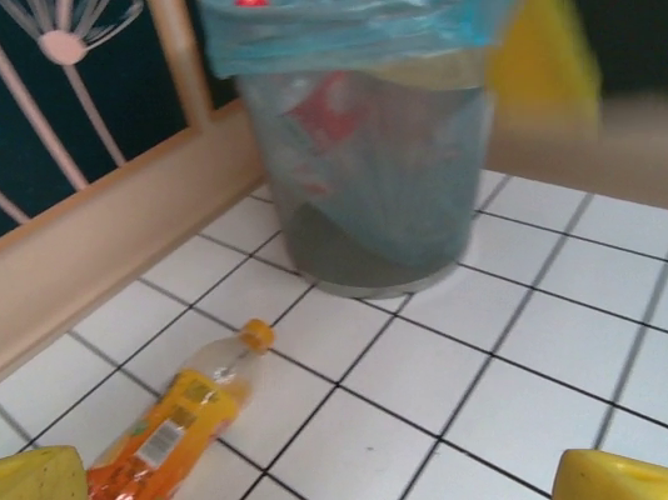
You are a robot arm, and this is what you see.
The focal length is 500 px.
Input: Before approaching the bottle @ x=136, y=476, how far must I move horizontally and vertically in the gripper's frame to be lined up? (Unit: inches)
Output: You'd move 4.9in left and 7.7in down.
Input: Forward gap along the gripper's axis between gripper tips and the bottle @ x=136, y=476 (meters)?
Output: The bottle @ x=136, y=476: 0.182m.
